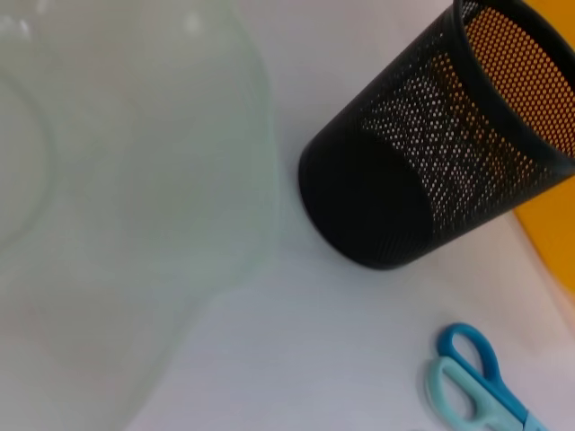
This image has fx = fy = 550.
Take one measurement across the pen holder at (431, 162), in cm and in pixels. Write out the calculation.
Real size ≈ 12.7 cm
Opposite edges: (343, 254), (562, 40)
Size in the image = sqrt((562 - 343)^2 + (254 - 40)^2) = 306 px
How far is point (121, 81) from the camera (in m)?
0.221
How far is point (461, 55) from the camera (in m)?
0.182
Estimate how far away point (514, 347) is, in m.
0.286
